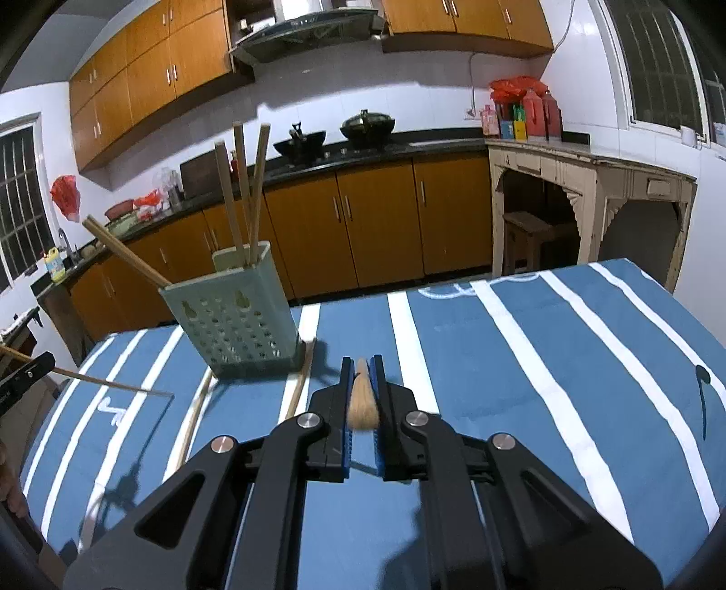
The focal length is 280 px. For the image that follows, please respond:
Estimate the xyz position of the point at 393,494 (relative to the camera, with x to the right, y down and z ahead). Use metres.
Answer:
(0.024, 0.158, 0.179)

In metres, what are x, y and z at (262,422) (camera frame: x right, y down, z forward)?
(-0.105, 0.134, 0.259)

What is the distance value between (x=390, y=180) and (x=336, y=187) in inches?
10.55

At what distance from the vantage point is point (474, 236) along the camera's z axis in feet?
4.788

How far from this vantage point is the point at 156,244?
140.3 cm

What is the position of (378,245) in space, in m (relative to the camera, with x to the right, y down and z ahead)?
(0.085, -0.262, 1.485)

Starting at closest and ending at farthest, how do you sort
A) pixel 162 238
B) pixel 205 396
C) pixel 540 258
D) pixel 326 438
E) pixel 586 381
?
pixel 326 438, pixel 586 381, pixel 205 396, pixel 540 258, pixel 162 238

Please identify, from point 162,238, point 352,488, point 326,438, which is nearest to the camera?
point 326,438

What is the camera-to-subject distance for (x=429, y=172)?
127.3 cm

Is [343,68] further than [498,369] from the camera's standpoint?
Yes

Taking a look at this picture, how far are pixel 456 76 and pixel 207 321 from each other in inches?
82.06

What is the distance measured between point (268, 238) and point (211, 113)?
46.17 inches

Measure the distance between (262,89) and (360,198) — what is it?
115.7 centimetres

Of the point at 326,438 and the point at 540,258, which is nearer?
the point at 326,438

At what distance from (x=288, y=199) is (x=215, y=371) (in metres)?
1.181

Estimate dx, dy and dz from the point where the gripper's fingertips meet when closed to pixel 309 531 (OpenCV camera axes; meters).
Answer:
(-0.042, 0.148, 0.028)

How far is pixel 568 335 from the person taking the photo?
28.0 cm

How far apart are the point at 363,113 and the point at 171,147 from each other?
1527 millimetres

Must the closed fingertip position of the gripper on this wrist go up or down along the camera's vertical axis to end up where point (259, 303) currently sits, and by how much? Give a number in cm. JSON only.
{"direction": "up", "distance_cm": 2.7}

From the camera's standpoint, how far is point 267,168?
1.729 meters

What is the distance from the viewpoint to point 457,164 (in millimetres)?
1246

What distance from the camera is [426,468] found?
5.8cm

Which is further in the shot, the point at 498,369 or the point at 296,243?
the point at 296,243

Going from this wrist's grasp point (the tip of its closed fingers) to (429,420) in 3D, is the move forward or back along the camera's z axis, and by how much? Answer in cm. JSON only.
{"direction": "back", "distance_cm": 5.8}

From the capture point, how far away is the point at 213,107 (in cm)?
147.5

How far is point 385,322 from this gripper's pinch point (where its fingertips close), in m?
0.247

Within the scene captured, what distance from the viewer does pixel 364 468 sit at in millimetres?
205
